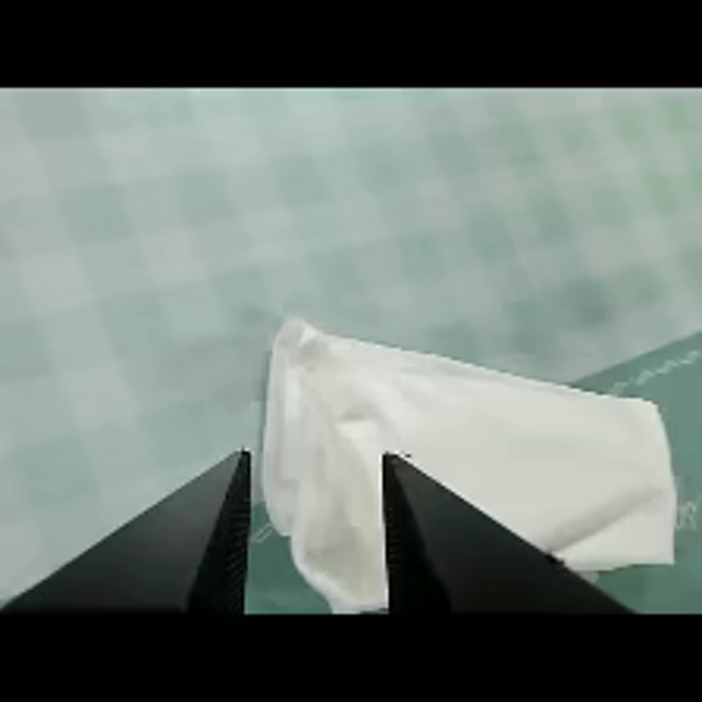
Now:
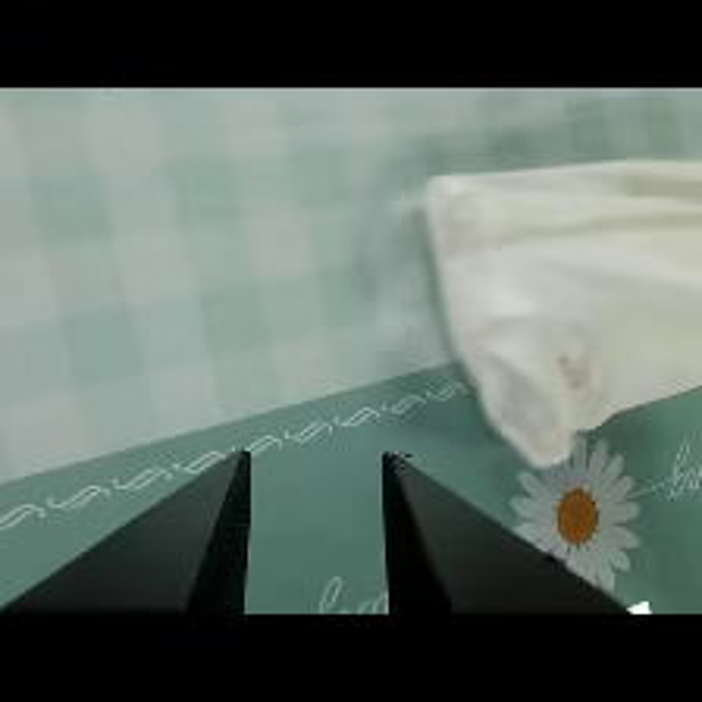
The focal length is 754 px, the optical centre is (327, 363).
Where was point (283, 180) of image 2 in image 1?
[210, 301]
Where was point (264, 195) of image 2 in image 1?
[194, 317]
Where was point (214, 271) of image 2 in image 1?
[152, 392]
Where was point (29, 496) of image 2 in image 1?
out of view
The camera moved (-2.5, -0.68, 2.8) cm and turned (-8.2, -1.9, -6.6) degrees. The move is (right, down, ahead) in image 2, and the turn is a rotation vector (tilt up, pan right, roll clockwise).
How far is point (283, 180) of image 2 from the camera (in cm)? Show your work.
Match in image 1: (210, 301)
Lens distortion: small
Corrected for the turn = (210, 301) rotated by (8.2, 1.9, 6.6) degrees = (247, 179)
Parallax in x = 247 - 283 = -36 px
Pixels from centre = 247 - 327 = -80 px
Depth = (focal length * move right - pixels from centre * move ahead) / parallax = (754 * (-2.5) - (-80) * 2.8) / (-36) = (-1885 - (-224)) / (-36) = -1661 / (-36) = 46.1 cm
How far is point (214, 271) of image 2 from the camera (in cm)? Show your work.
Match in image 1: (152, 392)
Lens distortion: small
Corrected for the turn = (152, 392) rotated by (8.2, 1.9, 6.6) degrees = (181, 265)
Parallax in x = 181 - 214 = -33 px
Pixels from centre = 181 - 327 = -146 px
Depth = (focal length * move right - pixels from centre * move ahead) / parallax = (754 * (-2.5) - (-146) * 2.8) / (-33) = (-1885 - (-408.8)) / (-33) = -1476.2 / (-33) = 44.7 cm
